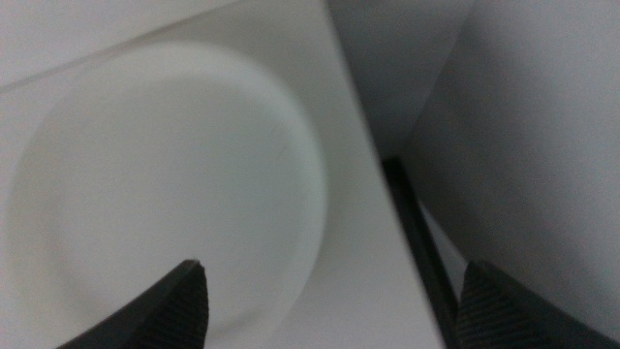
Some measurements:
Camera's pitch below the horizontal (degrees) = 77 degrees
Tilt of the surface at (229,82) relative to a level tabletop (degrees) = 1 degree
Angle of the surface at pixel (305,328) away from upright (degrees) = 90 degrees
